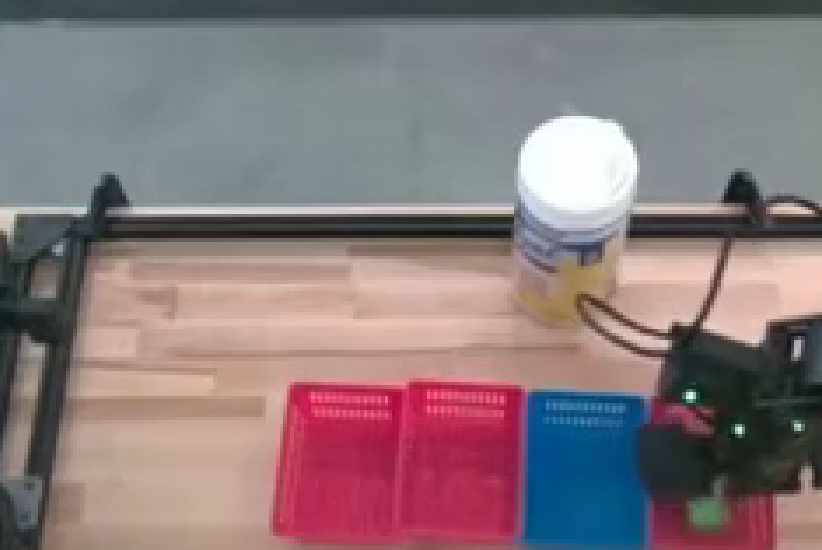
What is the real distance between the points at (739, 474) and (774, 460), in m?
0.036
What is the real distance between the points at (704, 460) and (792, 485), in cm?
8.7
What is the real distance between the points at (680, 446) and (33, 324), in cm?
54.9
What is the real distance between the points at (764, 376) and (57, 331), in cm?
57.7
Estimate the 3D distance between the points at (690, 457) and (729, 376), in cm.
11.0
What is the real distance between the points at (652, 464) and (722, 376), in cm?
11.4
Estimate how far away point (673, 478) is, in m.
0.915
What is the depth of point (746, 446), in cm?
89.6
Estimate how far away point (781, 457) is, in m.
0.889
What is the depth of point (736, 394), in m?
0.839
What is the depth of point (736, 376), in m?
0.836
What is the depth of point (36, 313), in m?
0.927
